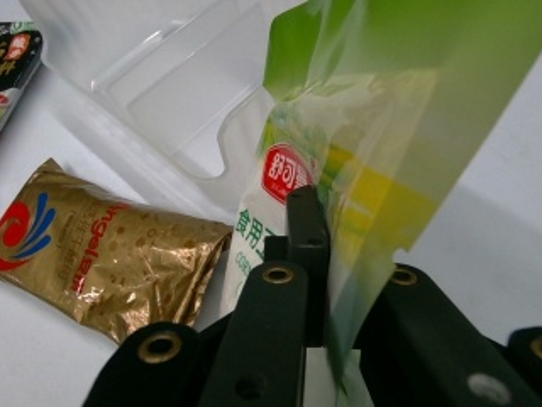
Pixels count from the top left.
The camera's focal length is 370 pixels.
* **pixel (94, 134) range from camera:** 322 mm
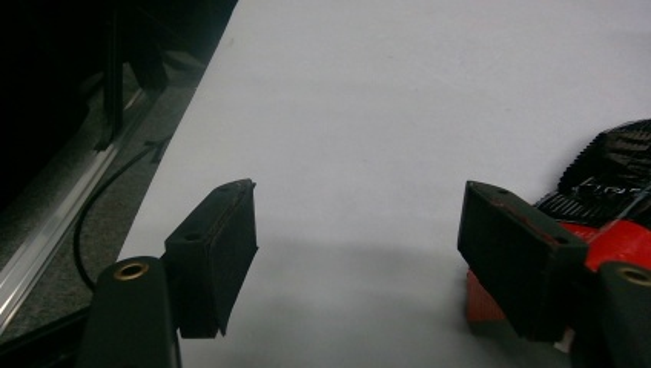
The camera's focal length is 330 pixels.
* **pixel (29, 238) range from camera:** 827 mm
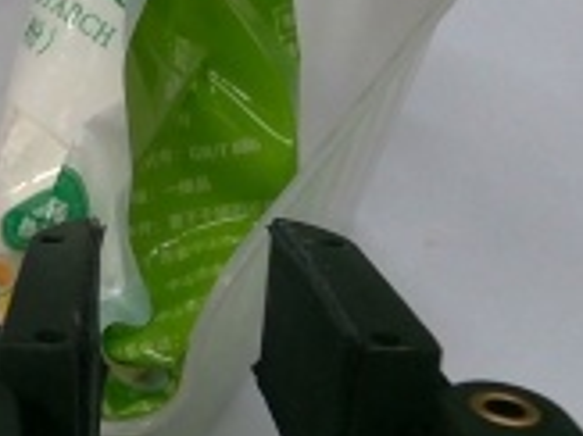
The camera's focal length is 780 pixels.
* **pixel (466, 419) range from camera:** 76 mm
